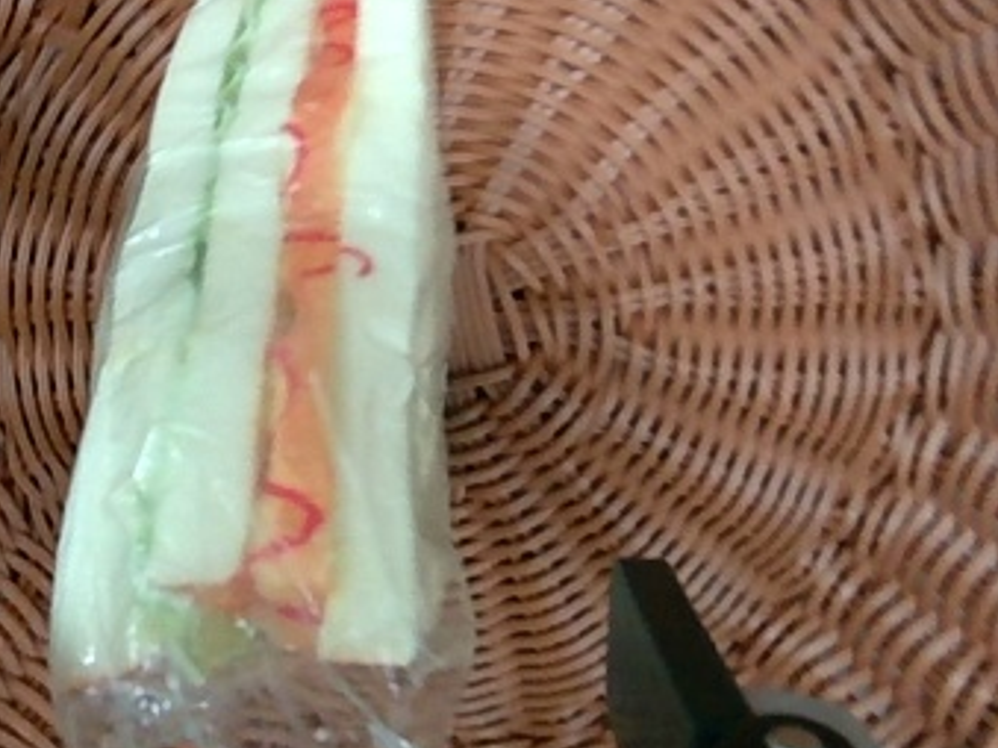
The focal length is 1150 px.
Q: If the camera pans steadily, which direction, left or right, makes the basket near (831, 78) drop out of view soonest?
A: left
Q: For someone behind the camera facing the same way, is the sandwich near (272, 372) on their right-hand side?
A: no
